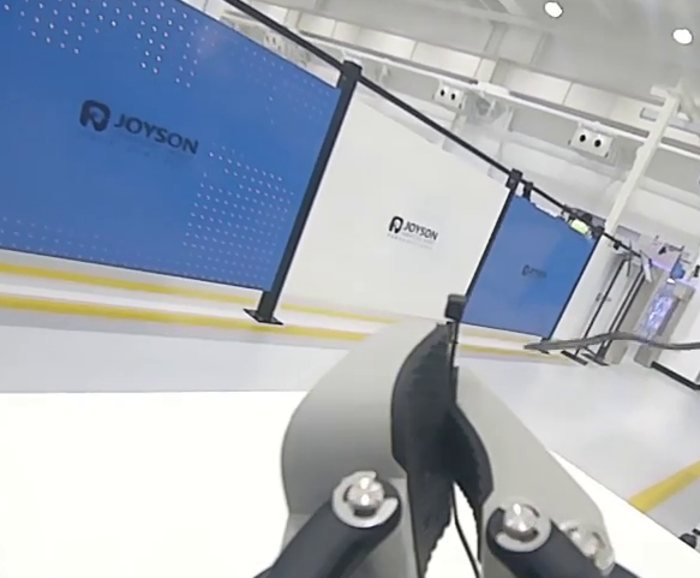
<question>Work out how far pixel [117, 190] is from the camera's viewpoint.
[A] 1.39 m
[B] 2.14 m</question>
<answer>[B] 2.14 m</answer>
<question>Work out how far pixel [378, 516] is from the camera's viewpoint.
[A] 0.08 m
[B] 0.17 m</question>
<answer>[A] 0.08 m</answer>
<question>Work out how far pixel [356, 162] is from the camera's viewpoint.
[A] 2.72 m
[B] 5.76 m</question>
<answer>[A] 2.72 m</answer>
